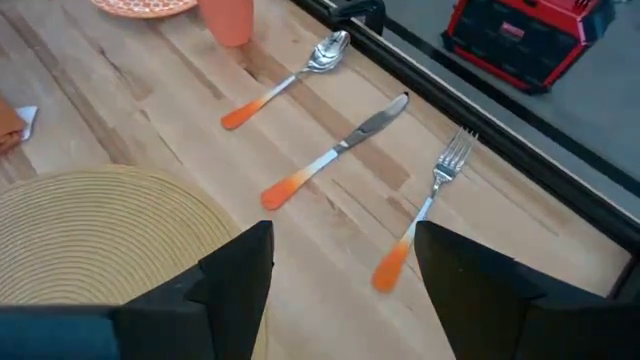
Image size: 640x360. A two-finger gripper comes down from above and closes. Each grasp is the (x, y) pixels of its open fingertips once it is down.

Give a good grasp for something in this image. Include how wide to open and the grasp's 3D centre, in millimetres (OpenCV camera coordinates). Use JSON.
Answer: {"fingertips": [[310, 48], [345, 65]], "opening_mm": 55, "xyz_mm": [13, -167, 436]}

